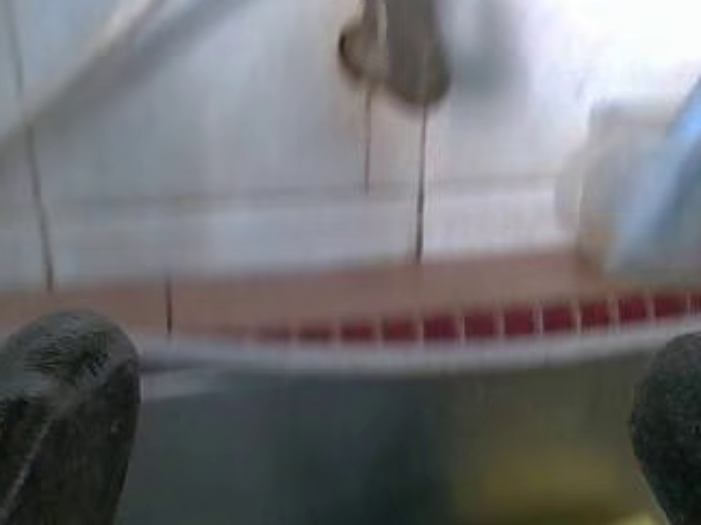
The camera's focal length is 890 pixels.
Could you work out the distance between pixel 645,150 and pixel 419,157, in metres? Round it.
About 0.11 m
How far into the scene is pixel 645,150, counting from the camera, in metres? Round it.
About 0.41 m
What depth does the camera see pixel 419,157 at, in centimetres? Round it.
About 44 cm
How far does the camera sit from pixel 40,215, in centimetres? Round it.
About 41 cm
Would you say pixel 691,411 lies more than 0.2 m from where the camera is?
No
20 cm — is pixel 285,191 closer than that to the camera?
No
